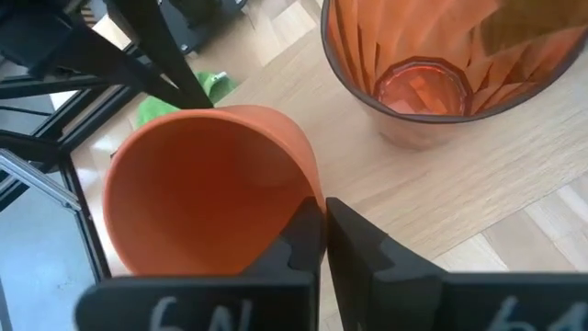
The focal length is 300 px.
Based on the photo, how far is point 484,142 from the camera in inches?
7.36

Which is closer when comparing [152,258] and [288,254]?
[288,254]

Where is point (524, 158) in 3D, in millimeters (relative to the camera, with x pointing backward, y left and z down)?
(-178, -139, -5)

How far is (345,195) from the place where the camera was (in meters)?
0.210

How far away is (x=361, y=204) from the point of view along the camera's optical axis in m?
0.205

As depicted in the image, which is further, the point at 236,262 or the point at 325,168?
the point at 325,168

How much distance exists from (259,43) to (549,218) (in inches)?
15.59

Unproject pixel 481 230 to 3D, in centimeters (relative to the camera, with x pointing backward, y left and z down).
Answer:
(-17.9, -11.4, 3.9)

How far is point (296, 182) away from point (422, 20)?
119mm

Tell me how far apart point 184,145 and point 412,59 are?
154mm

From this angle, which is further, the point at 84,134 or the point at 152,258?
the point at 84,134

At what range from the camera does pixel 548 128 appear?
6.97 inches

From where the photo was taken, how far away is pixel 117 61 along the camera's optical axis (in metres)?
0.135

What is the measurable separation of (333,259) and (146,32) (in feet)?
0.422

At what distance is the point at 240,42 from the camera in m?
0.434

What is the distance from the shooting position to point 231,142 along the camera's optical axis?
14.8cm

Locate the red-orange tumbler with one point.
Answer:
(432, 63)

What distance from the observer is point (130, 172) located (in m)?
0.104
